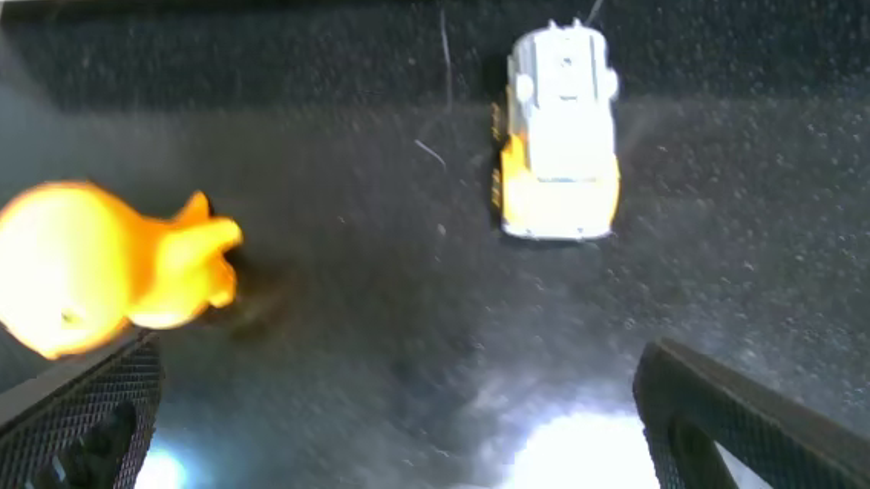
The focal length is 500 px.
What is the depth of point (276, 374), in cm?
30.2
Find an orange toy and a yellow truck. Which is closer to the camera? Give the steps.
Orange toy: pixel (91, 265), depth ≈ 20.8 cm
Yellow truck: pixel (559, 138), depth ≈ 24.3 cm
Depths: 20.8 < 24.3
Closer: orange toy
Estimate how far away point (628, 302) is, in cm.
28.2
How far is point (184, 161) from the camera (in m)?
0.35
